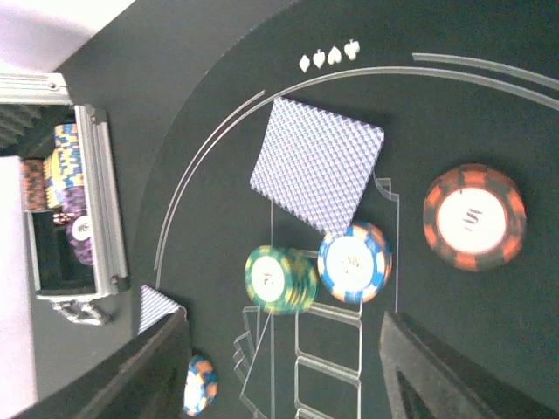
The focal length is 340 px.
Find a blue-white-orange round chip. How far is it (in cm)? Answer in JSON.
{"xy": [352, 259], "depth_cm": 18.4}
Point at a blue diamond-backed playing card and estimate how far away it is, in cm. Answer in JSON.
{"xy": [319, 153], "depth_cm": 20.0}
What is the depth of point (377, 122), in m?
0.182
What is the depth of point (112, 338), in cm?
40.3
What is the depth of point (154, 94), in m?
0.321
